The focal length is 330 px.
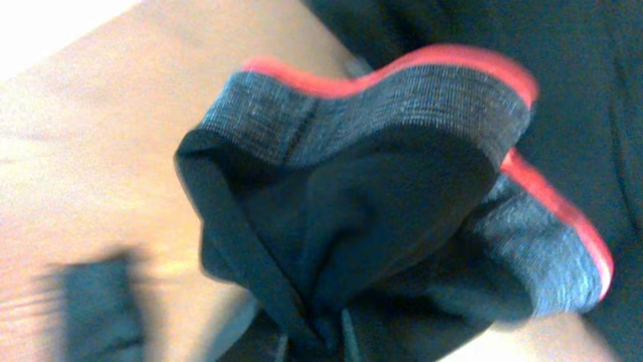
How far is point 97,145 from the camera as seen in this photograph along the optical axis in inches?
16.25

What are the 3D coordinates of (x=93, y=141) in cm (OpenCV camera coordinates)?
(-28.9, -4.9, 41.6)

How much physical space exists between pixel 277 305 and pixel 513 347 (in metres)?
0.281

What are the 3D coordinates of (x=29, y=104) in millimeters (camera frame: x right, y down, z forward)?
(-407, -106, 455)

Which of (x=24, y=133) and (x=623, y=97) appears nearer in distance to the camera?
(x=623, y=97)

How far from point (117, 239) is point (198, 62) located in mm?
232

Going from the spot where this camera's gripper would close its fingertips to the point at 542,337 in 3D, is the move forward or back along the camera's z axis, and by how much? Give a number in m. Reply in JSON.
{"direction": "forward", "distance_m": 0.168}

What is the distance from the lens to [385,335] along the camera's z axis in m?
0.061

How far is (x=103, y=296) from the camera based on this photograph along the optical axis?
1.247 feet

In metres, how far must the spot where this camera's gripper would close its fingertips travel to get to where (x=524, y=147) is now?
0.246

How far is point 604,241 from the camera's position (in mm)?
246

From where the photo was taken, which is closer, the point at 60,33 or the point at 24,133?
the point at 60,33

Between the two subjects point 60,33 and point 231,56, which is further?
point 60,33

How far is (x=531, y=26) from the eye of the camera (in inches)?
10.52

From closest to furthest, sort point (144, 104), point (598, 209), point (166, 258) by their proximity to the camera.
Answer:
point (598, 209) < point (166, 258) < point (144, 104)

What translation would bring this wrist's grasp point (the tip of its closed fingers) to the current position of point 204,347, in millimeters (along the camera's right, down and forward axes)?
(-120, 141, 245)

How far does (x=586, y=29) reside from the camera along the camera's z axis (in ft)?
0.845

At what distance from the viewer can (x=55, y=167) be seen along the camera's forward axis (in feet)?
1.403

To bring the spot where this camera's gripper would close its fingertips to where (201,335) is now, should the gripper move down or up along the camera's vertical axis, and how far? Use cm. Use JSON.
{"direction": "down", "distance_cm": 13.0}

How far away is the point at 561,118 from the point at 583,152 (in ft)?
0.102

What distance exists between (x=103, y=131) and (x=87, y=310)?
0.219 metres

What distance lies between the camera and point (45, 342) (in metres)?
0.396

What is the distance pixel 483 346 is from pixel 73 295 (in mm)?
453

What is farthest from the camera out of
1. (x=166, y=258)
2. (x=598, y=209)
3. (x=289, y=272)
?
(x=166, y=258)

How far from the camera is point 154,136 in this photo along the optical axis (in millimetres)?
391

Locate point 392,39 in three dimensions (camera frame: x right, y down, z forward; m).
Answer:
(0.070, -0.133, 0.309)

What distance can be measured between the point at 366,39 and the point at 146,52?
0.919 ft
